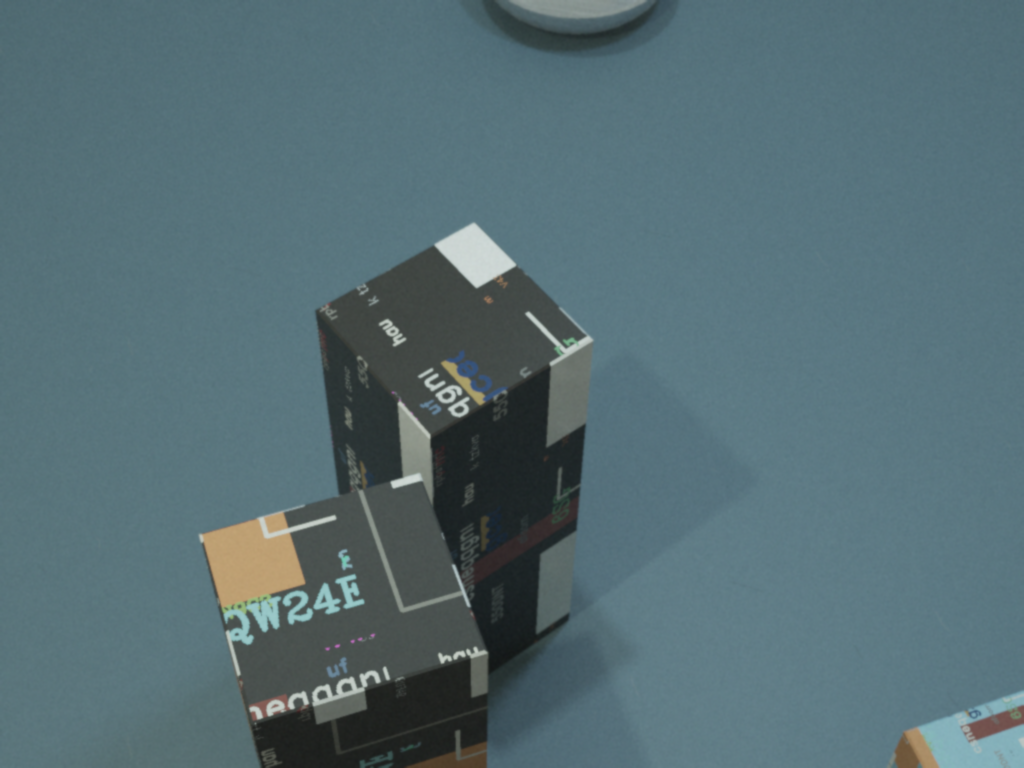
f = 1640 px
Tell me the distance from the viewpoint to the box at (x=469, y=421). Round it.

55 centimeters

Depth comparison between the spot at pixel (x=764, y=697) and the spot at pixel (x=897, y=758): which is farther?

the spot at pixel (x=764, y=697)

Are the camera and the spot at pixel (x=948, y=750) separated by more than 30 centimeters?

yes

